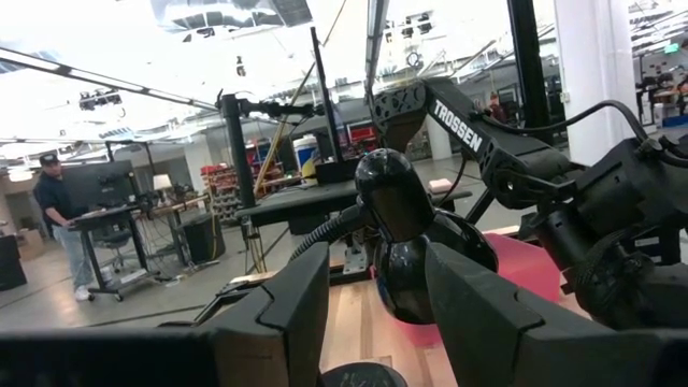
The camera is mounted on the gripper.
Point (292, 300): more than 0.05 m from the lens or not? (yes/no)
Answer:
Yes.
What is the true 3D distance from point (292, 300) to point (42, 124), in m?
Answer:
5.79 m.
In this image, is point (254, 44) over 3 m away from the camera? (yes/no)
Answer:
Yes.
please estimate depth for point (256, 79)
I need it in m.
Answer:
4.56 m.
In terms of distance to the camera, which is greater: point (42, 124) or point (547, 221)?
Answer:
Point (42, 124).
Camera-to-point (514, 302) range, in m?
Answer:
0.07 m.
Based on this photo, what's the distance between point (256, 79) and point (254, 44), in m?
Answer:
0.43 m.
